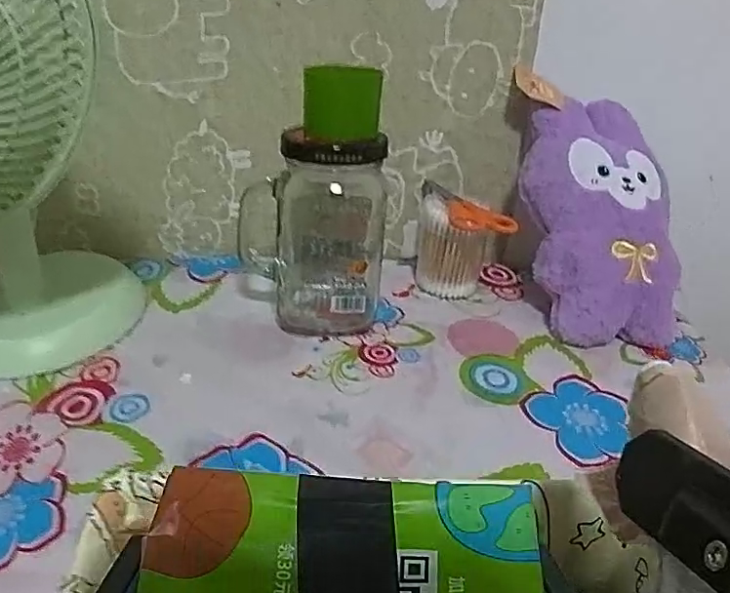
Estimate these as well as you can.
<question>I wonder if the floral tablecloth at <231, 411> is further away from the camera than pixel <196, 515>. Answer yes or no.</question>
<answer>Yes</answer>
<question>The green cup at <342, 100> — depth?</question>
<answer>Approximately 14.5 in</answer>
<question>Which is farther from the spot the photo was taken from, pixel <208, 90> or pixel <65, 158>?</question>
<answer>Pixel <208, 90></answer>
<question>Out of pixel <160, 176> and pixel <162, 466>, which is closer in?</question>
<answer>Pixel <162, 466></answer>
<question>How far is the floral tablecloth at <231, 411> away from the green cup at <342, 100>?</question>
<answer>Approximately 8.0 in</answer>
